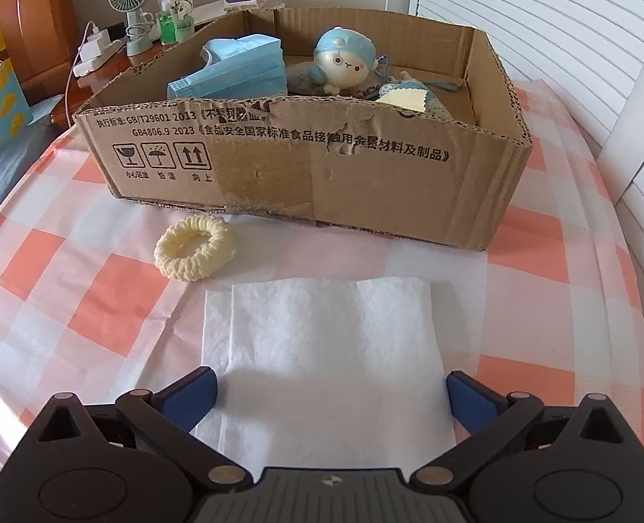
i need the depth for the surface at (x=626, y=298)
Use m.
That's 0.166 metres.
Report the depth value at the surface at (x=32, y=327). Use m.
Looks like 0.168 metres.
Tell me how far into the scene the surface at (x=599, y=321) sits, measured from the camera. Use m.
The camera is 0.157 metres from the surface at (x=599, y=321).
